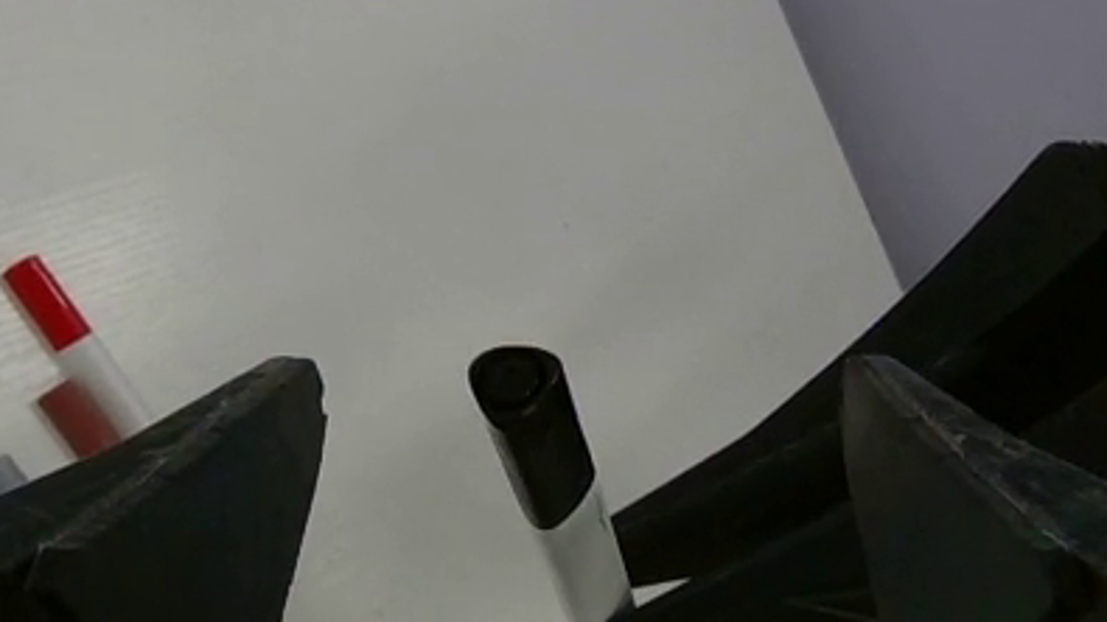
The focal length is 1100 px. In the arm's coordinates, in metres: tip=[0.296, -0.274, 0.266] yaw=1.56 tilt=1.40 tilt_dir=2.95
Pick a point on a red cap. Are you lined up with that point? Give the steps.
Red cap: at (32, 281)
Going straight down, the gripper lands at: (578, 373)
Offset right in the image: about -0.005 m
Offset up in the image: about 0.090 m
Image right, in the arm's axes = (cos(yaw), sin(yaw)) = (cos(1.56), sin(1.56)) = (0.011, 1.000)
Image up, in the arm's axes = (-sin(yaw), cos(yaw)) = (-1.000, 0.011)
Move = offset right * image right + offset up * image up = -0.005 * (0.011, 1.000) + 0.090 * (-1.000, 0.011) = (-0.090, -0.004) m
New position = tip + move = (0.296, -0.274) + (-0.090, -0.004) = (0.206, -0.278) m
Length of the move = sqrt((-0.090)^2 + (-0.004)^2) = 0.090 m
Lined up (within 0.02 m)? 0.090 >= 0.02, so no
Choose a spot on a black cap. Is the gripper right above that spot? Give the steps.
Black cap: at (517, 379)
Going straight down, the gripper lands at: (578, 373)
Offset right in the image: about -0.010 m
Offset up in the image: about -0.003 m
Image right, in the arm's axes = (cos(yaw), sin(yaw)) = (cos(1.56), sin(1.56)) = (0.011, 1.000)
Image up, in the arm's axes = (-sin(yaw), cos(yaw)) = (-1.000, 0.011)
Move = offset right * image right + offset up * image up = -0.010 * (0.011, 1.000) + (-0.003) * (-1.000, 0.011) = (0.003, -0.010) m
New position = tip + move = (0.296, -0.274) + (0.003, -0.010) = (0.299, -0.284) m
Length of the move = sqrt(0.003^2 + (-0.010)^2) = 0.010 m
Lined up (within 0.02 m)? 0.010 < 0.02, so yes
